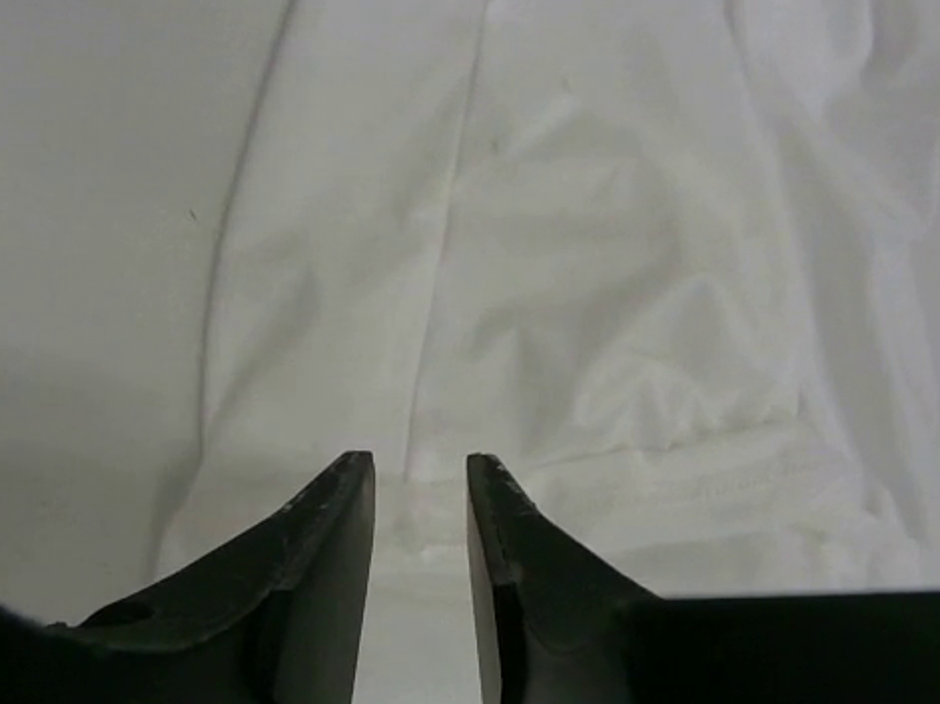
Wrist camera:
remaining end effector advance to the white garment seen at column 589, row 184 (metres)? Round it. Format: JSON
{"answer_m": 0.12}
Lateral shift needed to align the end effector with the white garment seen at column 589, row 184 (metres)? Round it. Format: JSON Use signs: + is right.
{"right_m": 0.05}
